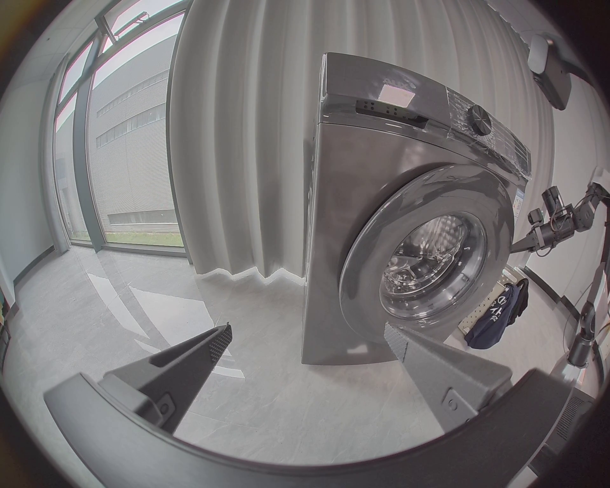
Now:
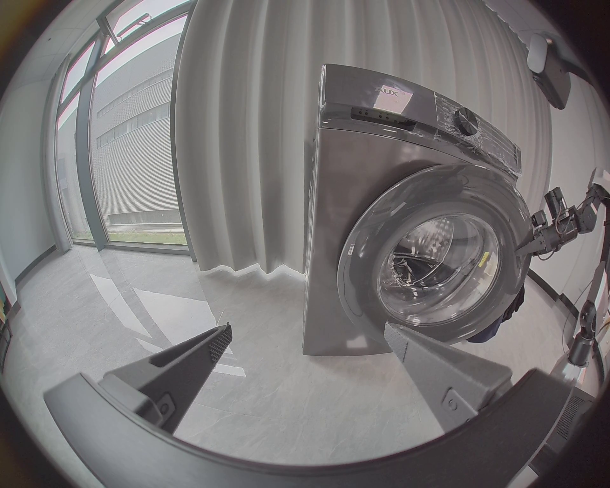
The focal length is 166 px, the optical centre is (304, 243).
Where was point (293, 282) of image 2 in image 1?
[291, 286]
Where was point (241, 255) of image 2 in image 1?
[239, 258]
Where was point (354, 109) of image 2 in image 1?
[358, 102]
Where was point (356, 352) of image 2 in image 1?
[357, 359]
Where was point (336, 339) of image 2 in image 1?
[336, 347]
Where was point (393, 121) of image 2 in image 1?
[402, 117]
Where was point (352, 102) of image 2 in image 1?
[357, 94]
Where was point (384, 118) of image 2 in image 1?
[392, 113]
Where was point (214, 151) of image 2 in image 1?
[211, 151]
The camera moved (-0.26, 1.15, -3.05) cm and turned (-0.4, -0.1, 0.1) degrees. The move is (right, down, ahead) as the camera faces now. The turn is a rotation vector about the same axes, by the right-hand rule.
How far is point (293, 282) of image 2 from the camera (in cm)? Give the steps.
Match in image 1: (291, 286)
Lens distortion: small
With the camera's turn undone = (291, 286) rotated by (0.4, 0.1, -0.1) degrees = (291, 285)
Shift in y = 285 - 282 = 3 px, too small to triangulate
Depth by eye: about 98.5 cm
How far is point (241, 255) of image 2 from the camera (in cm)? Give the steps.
Match in image 1: (239, 258)
Lens distortion: small
With the camera's turn undone = (239, 258) rotated by (0.4, 0.1, -0.1) degrees = (239, 257)
Shift in x = 239 - 241 = -2 px, too small to triangulate
Depth by eye: about 97.3 cm
